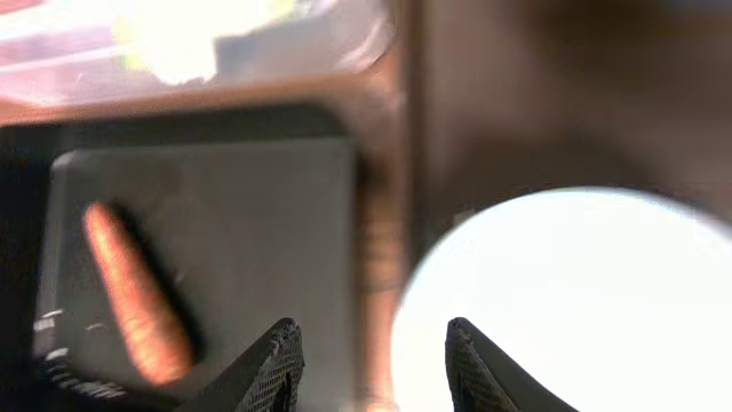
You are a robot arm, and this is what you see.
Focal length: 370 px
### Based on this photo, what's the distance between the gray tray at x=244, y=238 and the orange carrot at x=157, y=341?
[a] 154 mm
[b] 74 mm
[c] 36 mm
[b] 74 mm

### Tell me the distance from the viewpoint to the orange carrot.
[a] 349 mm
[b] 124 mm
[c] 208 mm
[c] 208 mm

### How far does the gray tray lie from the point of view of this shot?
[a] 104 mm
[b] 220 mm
[b] 220 mm

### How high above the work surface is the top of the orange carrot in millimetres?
25 mm

